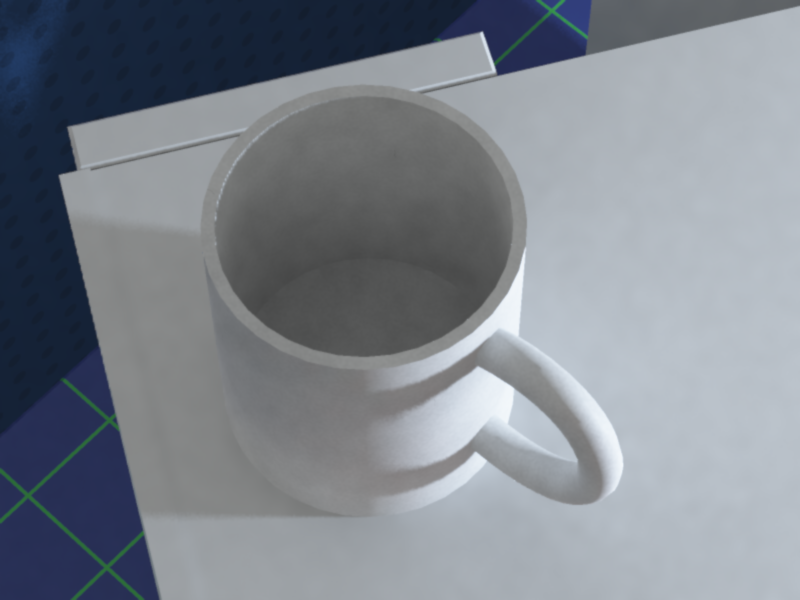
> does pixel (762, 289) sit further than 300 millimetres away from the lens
Yes.
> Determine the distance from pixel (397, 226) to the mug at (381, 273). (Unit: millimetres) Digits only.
19
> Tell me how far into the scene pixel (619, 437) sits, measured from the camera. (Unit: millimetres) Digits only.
625
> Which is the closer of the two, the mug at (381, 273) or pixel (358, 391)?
pixel (358, 391)
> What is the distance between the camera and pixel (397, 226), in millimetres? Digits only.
627
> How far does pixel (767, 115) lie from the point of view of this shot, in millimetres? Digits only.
667
